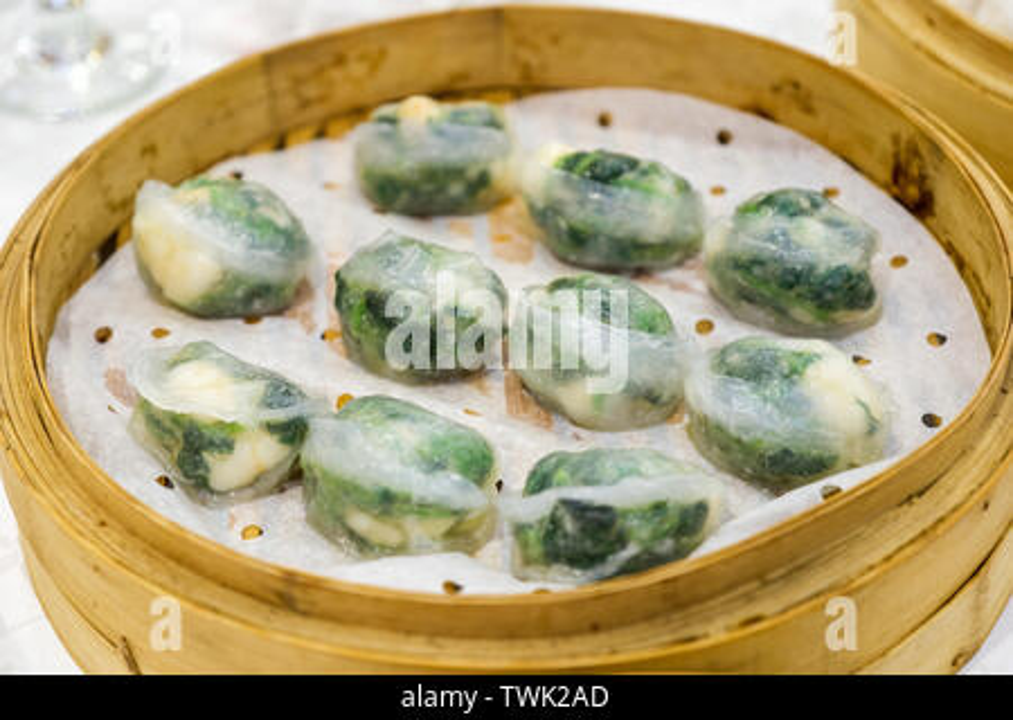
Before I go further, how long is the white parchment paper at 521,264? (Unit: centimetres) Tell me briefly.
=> I make the white parchment paper at 521,264 about 23.5 cm.
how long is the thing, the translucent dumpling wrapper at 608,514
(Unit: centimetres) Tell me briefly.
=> 4.8 cm, roughly.
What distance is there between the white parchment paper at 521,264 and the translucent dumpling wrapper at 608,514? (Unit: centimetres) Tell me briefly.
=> Roughly 12.7 cm.
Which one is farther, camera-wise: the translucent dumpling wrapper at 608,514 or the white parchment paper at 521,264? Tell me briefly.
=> The more distant is the white parchment paper.
